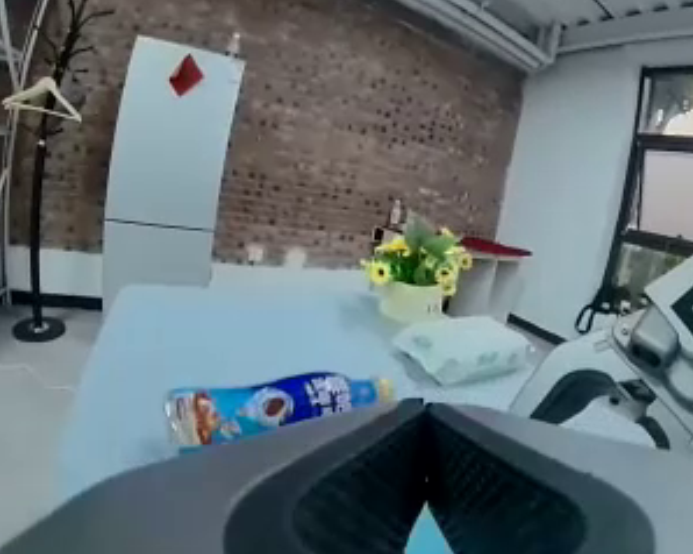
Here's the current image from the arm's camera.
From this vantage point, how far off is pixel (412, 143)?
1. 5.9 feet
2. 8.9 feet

2

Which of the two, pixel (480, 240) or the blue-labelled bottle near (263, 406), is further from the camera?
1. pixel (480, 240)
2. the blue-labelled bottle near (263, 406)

1

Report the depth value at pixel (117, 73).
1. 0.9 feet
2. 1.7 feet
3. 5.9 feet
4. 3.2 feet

3

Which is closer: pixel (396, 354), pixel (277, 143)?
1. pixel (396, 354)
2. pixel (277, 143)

1

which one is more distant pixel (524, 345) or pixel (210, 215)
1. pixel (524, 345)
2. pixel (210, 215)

2

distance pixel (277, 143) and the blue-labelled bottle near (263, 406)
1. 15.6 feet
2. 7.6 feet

2

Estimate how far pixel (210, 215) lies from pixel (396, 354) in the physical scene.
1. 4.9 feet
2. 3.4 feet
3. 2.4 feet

1

